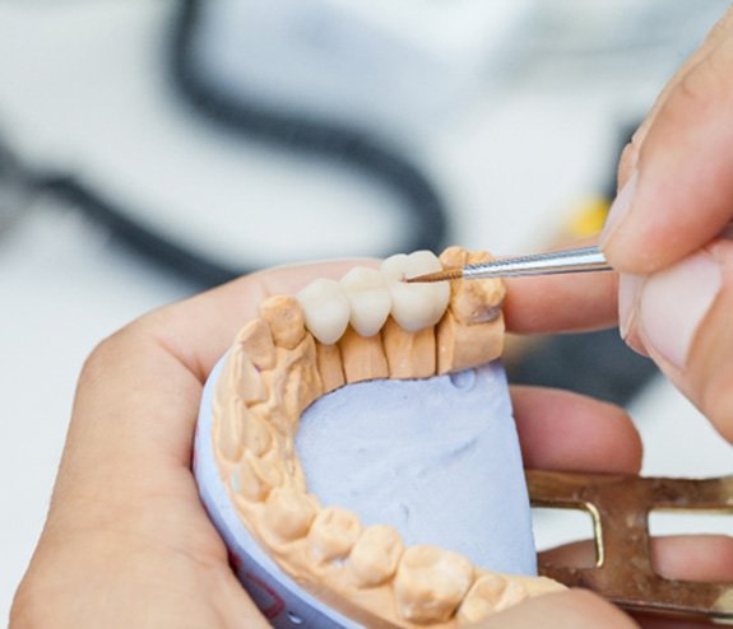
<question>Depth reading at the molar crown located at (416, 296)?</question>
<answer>The camera is 34.5 centimetres from the molar crown located at (416, 296).</answer>
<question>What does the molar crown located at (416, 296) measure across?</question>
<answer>Around 1.1 centimetres across.</answer>
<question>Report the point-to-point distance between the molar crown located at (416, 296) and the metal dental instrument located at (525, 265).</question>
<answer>Estimated: 2.9 centimetres.</answer>
